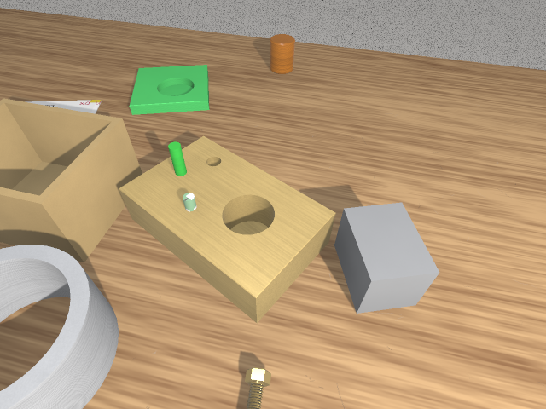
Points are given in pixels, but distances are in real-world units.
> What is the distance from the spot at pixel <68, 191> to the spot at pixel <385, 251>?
20.4 cm.
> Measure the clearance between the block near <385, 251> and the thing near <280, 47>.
26.8 cm.
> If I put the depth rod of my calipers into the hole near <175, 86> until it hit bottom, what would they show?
0.9 cm.
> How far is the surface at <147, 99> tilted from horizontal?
0°.
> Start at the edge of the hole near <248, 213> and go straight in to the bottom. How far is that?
3.0 cm.
